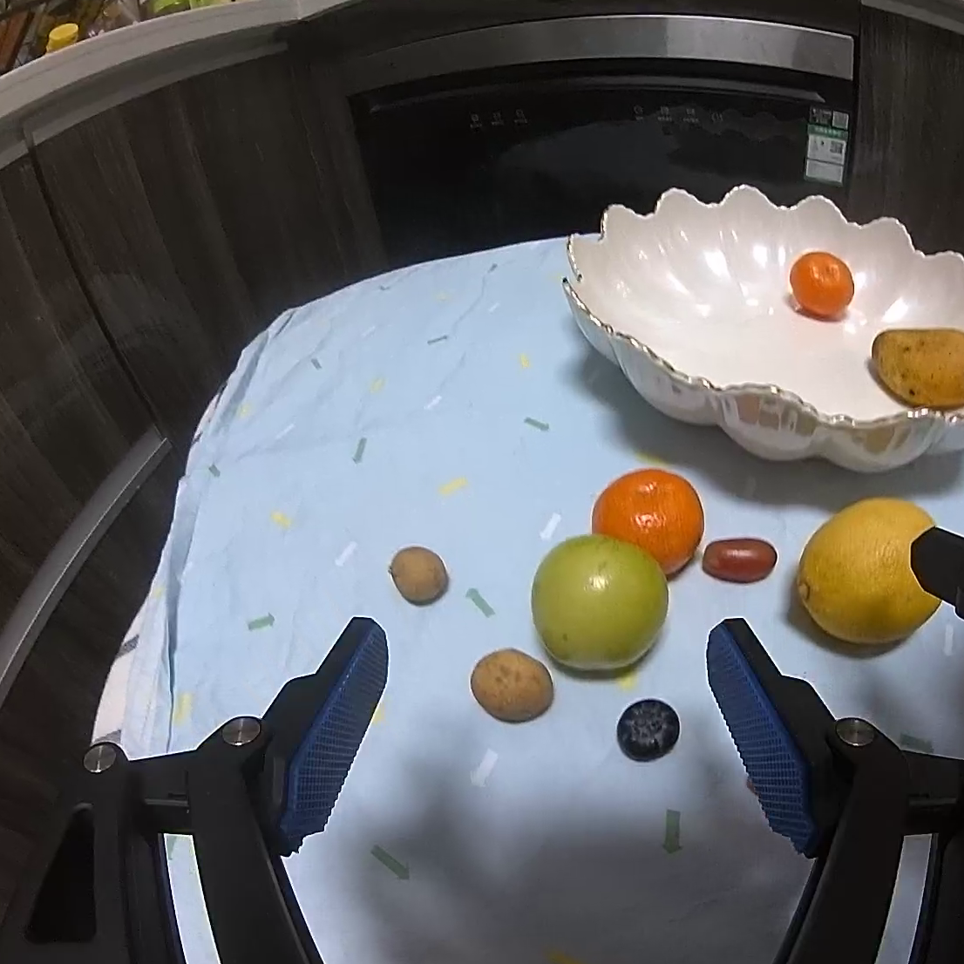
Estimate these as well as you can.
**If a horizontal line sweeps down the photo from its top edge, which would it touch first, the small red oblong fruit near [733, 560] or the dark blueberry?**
the small red oblong fruit

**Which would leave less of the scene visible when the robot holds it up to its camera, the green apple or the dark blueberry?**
the green apple

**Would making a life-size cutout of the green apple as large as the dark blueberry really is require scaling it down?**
yes

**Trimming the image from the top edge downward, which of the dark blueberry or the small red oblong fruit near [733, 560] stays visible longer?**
the dark blueberry

